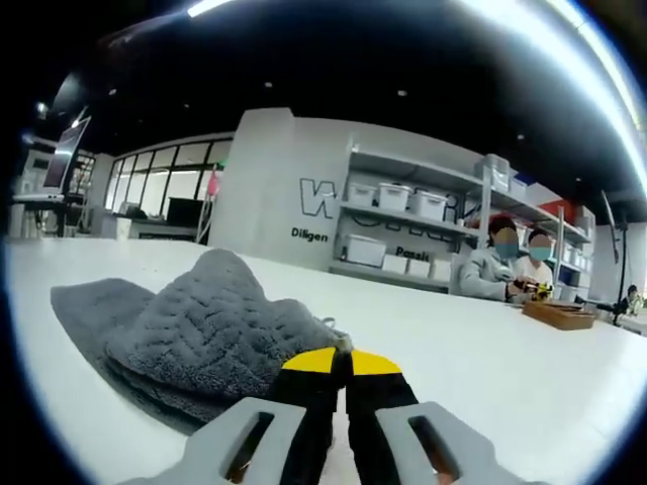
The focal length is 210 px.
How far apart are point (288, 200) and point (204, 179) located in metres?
2.05

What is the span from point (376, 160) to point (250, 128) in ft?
6.04

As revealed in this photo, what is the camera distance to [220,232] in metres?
2.54

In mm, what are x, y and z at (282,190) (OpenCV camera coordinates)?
(-673, -797, 2586)

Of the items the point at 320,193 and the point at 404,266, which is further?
the point at 320,193

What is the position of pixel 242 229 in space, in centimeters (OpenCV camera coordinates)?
(-120.3, -29.9, 256.7)

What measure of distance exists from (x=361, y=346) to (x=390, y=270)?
188.4 centimetres

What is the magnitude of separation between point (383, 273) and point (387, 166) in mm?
1134

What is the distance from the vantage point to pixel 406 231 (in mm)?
2483

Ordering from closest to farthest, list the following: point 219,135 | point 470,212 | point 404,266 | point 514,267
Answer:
point 514,267
point 404,266
point 470,212
point 219,135

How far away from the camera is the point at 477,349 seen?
0.901 feet

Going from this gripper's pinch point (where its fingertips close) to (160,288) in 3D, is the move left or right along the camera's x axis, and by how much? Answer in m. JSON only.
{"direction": "left", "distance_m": 0.310}

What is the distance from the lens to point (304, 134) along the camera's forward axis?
2.55 metres

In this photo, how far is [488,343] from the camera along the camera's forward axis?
0.30 m

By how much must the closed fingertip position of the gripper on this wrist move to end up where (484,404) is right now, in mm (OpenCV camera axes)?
(135, 94, 3)

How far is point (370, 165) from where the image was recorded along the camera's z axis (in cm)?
219.9

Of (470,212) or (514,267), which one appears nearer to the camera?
(514,267)

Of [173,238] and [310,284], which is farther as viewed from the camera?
[173,238]

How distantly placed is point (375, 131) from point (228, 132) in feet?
8.53

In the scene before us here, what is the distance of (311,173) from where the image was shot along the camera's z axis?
2566mm

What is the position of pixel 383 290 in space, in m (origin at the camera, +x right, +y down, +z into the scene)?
(0.163, 0.127, 0.705)

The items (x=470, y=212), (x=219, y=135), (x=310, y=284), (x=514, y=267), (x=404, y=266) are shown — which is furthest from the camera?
(x=219, y=135)

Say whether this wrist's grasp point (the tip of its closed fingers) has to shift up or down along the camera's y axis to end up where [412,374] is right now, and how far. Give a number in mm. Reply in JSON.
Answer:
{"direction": "down", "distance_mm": 80}

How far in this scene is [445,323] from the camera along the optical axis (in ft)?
1.33

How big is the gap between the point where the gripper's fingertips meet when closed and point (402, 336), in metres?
0.23

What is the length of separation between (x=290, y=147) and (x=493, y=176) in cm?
253.7

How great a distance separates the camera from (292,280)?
60.7 centimetres
